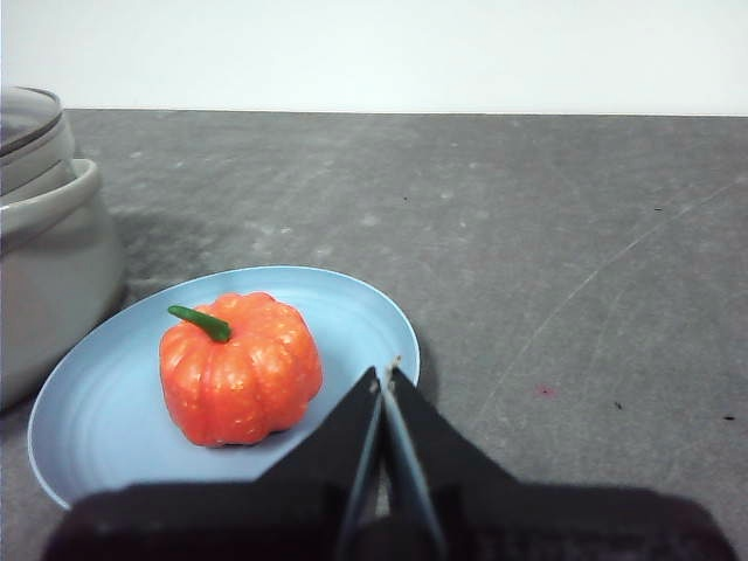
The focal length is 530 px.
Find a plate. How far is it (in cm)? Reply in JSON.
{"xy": [351, 321], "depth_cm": 34.3}
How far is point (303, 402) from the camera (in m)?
0.260
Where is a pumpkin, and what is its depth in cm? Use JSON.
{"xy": [240, 369], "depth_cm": 24.0}
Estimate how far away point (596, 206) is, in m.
0.472
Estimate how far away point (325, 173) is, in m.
0.580
